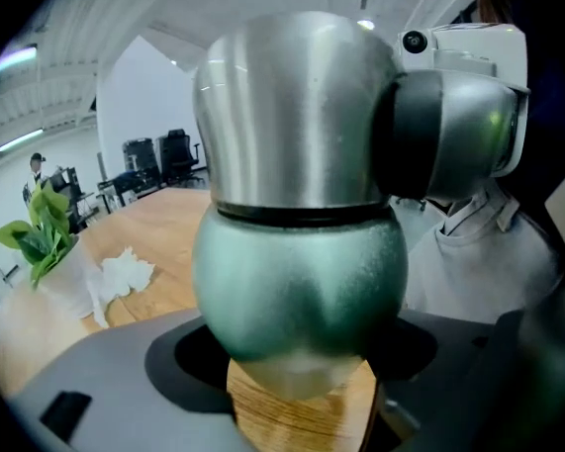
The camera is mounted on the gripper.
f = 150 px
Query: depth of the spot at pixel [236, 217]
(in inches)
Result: 2.6 inches.
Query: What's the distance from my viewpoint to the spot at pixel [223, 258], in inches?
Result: 2.5 inches.
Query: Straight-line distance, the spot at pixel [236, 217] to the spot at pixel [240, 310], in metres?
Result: 0.041 metres.
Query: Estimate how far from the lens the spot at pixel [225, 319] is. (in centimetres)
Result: 6.2 centimetres.
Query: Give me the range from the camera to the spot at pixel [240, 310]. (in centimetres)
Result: 5.8 centimetres.
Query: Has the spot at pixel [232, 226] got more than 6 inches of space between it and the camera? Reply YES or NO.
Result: NO.
